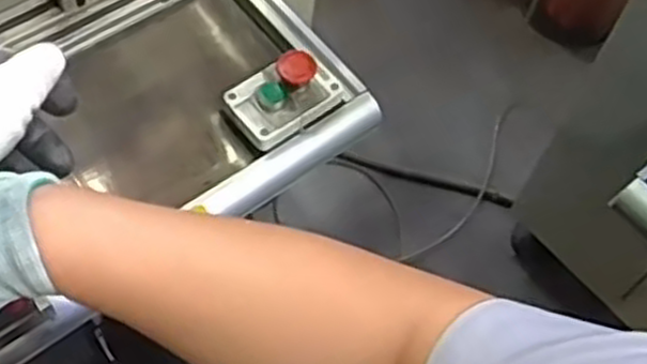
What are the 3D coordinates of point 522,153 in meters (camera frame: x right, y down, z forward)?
(0.454, -0.065, 1.932)

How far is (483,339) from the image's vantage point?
393 mm

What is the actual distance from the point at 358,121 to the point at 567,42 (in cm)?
154.7

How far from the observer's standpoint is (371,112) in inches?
34.10

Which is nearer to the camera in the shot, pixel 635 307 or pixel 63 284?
pixel 63 284

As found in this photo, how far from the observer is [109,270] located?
392 mm

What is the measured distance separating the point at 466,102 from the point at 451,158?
139mm

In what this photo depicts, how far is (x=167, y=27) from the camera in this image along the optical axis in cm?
92.0

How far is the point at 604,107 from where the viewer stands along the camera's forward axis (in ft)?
4.382

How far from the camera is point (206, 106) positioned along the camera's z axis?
0.860m

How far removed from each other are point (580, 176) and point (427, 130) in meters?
0.522

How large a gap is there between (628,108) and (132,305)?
1065 millimetres

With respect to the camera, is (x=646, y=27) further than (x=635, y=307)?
No

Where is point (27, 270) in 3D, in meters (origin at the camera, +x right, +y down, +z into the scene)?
(-0.135, 0.040, 0.382)

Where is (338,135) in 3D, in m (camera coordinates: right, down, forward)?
(0.015, -0.047, 0.856)

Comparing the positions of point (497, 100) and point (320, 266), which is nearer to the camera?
point (320, 266)

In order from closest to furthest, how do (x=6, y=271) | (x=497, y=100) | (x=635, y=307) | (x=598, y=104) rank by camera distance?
(x=6, y=271) → (x=598, y=104) → (x=635, y=307) → (x=497, y=100)

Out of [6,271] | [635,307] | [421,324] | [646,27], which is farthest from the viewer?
[635,307]

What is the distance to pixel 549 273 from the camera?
5.823 ft

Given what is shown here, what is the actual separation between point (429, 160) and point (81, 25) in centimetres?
120.6

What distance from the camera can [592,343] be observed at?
37.2cm

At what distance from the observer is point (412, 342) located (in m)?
0.416

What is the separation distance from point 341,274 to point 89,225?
123 mm
